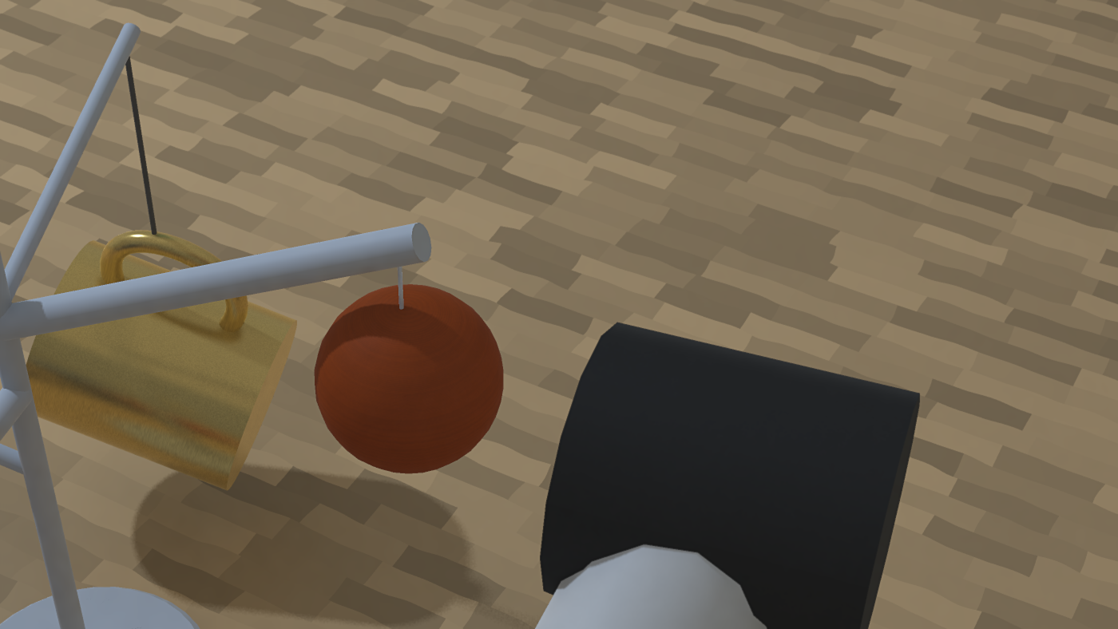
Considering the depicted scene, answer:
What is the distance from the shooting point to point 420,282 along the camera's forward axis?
1046 millimetres

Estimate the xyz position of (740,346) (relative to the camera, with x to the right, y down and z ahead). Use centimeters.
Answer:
(10.0, 1.7, 101.0)

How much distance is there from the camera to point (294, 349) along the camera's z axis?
100.0 cm

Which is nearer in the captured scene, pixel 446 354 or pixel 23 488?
pixel 446 354

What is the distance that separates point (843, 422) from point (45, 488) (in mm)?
431

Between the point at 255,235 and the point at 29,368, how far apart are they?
274 millimetres

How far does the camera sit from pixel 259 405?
0.849m

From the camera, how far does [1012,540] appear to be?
90.3 cm

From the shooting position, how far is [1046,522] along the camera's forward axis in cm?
91.3

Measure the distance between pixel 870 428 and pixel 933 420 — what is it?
0.595m

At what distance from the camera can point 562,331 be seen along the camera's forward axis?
39.99 inches

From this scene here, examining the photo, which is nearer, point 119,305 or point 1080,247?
point 119,305

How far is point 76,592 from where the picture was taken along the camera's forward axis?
772mm

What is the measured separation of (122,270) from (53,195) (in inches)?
5.21

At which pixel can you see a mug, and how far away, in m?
[163, 366], 0.815 m

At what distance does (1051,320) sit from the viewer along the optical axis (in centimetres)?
103.2

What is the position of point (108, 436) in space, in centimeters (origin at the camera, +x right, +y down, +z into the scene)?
(-20.5, 5.5, 83.5)

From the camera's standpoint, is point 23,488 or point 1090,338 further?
point 1090,338
